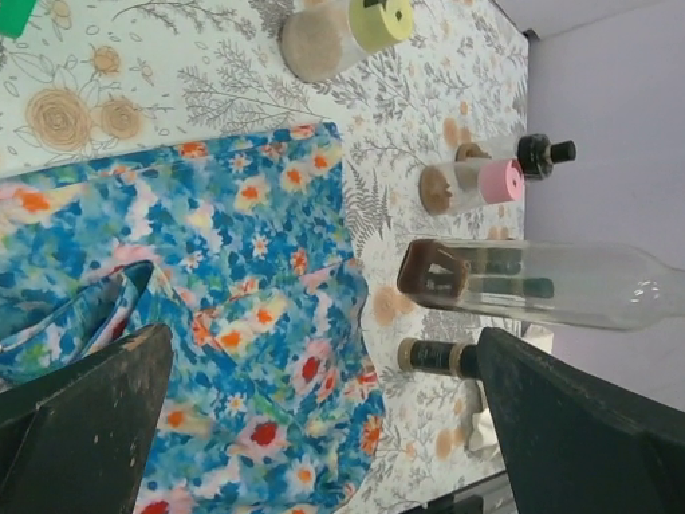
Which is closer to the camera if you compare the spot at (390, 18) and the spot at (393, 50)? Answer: spot at (390, 18)
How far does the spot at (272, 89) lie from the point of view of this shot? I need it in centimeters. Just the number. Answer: 46.7
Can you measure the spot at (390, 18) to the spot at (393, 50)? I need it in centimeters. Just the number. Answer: 19.3
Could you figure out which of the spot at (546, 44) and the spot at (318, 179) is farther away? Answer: spot at (546, 44)
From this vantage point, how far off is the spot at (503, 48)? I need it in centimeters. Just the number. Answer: 82.9
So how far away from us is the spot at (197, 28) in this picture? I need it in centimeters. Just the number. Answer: 41.1
